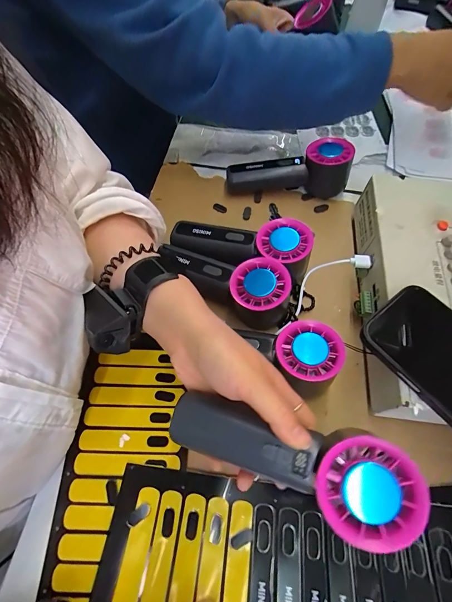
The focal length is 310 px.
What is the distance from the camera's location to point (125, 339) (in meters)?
0.24

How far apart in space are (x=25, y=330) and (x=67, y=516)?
17.2cm

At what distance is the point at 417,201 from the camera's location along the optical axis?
315 millimetres

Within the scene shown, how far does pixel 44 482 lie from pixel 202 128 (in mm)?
491

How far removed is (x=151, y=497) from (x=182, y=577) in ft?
0.19

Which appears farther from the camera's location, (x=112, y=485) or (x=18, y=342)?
(x=112, y=485)

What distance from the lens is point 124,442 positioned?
0.28 m

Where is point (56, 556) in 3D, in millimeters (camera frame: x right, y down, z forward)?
(-134, 203, 246)

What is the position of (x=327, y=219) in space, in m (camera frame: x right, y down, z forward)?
(0.135, -0.108, 0.411)

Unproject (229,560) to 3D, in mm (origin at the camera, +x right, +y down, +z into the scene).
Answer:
(3, 213, 255)

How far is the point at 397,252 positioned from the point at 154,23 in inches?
13.37

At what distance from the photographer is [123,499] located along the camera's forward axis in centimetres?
25.9

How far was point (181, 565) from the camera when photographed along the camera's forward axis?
0.760ft

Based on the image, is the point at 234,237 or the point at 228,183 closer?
the point at 234,237

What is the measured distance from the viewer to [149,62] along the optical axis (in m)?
0.34

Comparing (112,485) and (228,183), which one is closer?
(112,485)

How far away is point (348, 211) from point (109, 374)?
0.35 m

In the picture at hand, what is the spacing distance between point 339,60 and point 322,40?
0.112 ft

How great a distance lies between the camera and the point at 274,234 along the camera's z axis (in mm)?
322

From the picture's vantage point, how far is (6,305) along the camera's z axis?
0.594ft

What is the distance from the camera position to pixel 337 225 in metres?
0.41

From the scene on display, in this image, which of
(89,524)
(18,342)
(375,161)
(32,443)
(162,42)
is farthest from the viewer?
(375,161)

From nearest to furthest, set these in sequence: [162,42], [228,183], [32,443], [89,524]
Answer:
[32,443] → [89,524] → [162,42] → [228,183]
